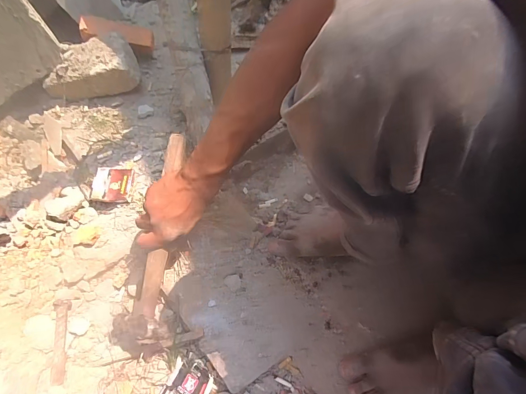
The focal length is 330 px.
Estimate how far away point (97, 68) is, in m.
0.689
